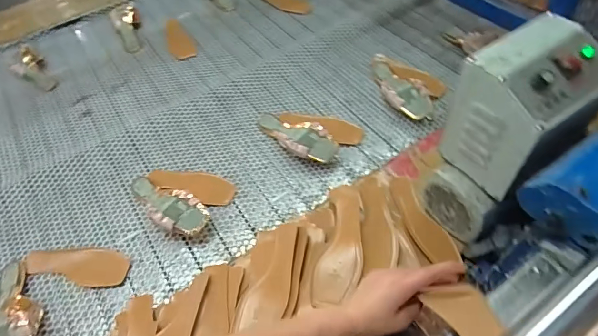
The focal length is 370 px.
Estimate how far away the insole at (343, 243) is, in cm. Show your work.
Edges: (351, 186), (326, 305)
True span: about 22.3 cm
Span in pixels = sqrt((351 - 326)^2 + (305 - 186)^2) = 122 px
Depth = focal length * true span / span in pixels = 370 * 22.3 / 122 = 67.6 cm
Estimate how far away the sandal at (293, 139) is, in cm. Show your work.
Edges: (258, 125), (339, 148)
True span: about 20.9 cm
Span in pixels = sqrt((339 - 258)^2 + (148 - 125)^2) = 84 px
Depth = focal length * true span / span in pixels = 370 * 20.9 / 84 = 92.1 cm
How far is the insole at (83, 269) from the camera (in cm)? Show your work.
Edges: (25, 267), (130, 267)
True span: about 22.5 cm
Span in pixels = 130 - 25 = 105 px
Depth = focal length * true span / span in pixels = 370 * 22.5 / 105 = 79.3 cm
